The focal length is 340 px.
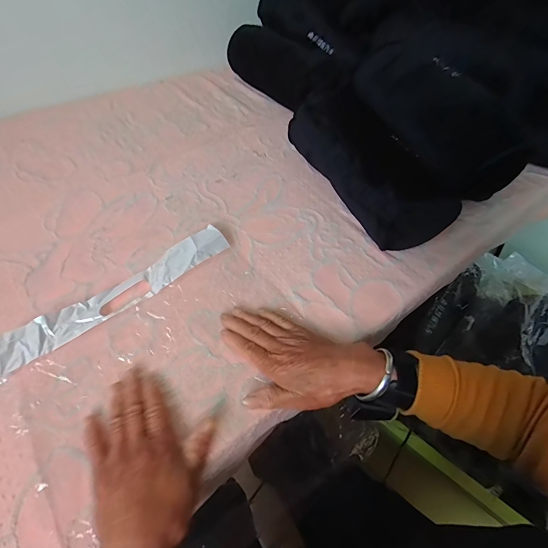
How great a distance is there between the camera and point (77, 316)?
15.68 inches

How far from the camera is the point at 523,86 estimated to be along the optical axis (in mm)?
566

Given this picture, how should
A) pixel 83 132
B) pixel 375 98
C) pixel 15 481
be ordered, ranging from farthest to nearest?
pixel 83 132, pixel 375 98, pixel 15 481

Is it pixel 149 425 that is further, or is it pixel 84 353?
pixel 84 353

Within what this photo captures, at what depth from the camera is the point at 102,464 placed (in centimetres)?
30.2

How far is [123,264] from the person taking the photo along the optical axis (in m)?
0.47

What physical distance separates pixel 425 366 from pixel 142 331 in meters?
0.32

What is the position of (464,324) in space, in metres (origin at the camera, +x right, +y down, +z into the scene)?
(0.361, 0.095, 0.639)

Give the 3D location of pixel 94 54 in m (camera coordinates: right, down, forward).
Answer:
(-0.464, -0.567, 0.869)

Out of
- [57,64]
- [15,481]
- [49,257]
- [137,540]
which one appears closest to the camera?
[137,540]

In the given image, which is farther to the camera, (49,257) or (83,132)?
(83,132)

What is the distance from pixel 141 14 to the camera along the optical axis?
0.84 m

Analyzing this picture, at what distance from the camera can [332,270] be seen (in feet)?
1.55

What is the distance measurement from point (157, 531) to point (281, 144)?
62.0 cm

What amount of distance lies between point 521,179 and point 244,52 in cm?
62.7

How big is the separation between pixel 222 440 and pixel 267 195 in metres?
0.38

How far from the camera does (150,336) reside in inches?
15.62

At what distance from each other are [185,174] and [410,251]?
0.40 metres

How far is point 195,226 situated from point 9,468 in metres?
0.35

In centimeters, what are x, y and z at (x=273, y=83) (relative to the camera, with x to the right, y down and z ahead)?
(-0.1, -41.9, 74.0)

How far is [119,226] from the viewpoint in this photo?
0.51m

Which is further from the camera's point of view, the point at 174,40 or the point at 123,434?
the point at 174,40

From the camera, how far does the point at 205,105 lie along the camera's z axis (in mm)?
765
